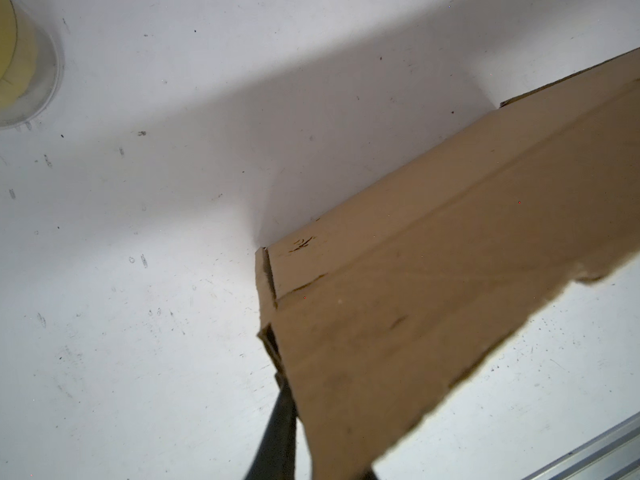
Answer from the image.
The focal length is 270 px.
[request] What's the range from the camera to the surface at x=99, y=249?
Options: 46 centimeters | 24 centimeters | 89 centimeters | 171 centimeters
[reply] 24 centimeters
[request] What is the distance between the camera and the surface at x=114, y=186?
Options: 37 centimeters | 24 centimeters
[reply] 24 centimeters
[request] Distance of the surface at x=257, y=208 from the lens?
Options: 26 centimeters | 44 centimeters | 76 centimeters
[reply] 26 centimeters
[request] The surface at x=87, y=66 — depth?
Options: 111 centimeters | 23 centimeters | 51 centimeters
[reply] 23 centimeters
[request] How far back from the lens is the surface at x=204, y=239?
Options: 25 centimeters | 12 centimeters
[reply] 25 centimeters
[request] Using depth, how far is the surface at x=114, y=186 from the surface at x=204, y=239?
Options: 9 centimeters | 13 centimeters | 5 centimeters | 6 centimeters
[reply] 9 centimeters
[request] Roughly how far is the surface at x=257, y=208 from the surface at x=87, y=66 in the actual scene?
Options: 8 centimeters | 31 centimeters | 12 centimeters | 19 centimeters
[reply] 19 centimeters
